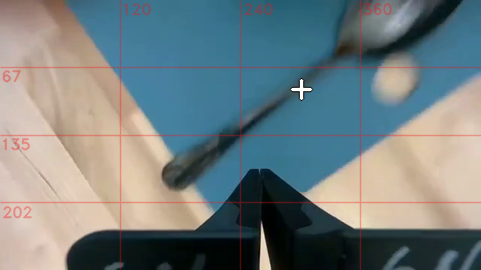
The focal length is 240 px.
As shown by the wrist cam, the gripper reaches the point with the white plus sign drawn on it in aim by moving up.
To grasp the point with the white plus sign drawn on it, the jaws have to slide right.
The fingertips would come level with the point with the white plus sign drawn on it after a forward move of 0.053 m.
